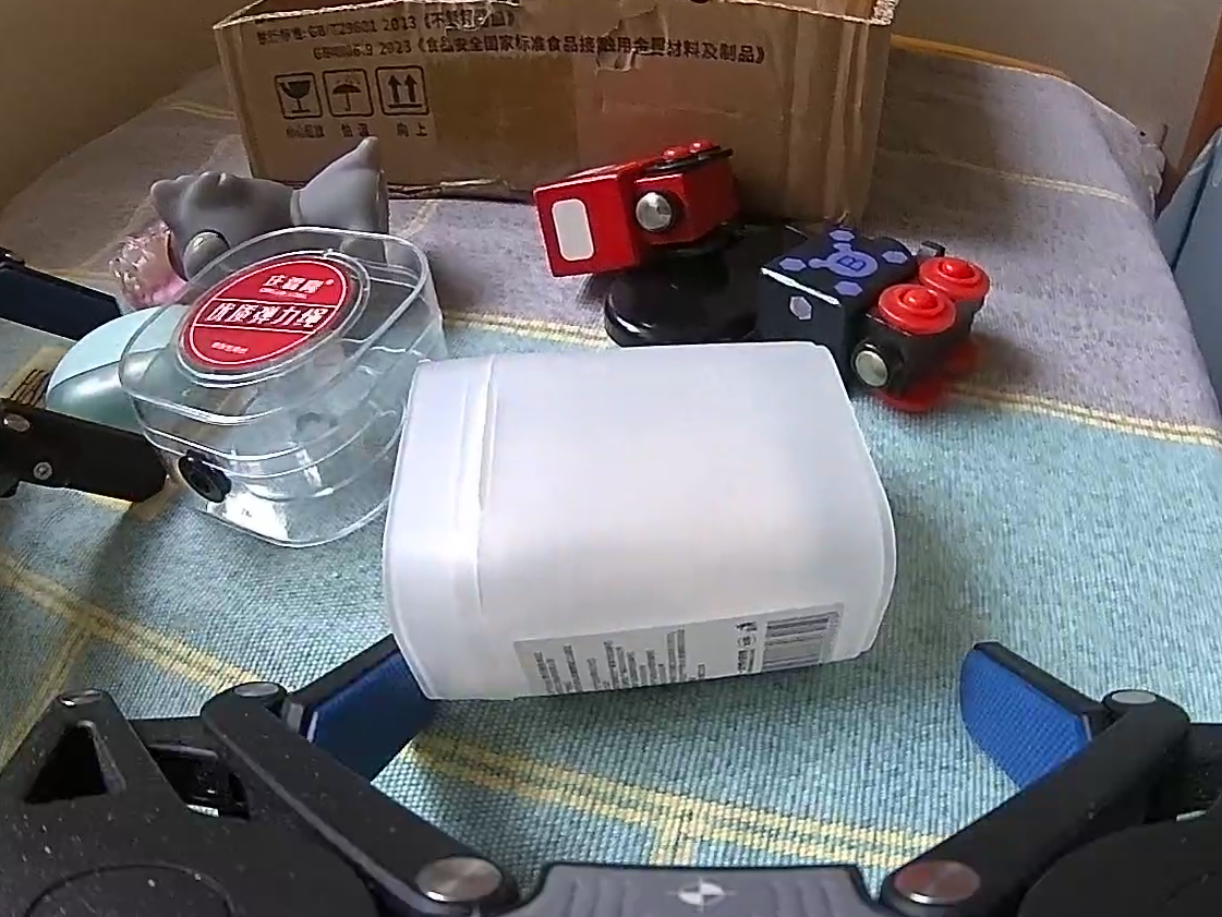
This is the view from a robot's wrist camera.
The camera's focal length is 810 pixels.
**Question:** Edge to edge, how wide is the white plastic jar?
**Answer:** 8.0 centimetres

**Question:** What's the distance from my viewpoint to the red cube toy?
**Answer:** 22.1 centimetres

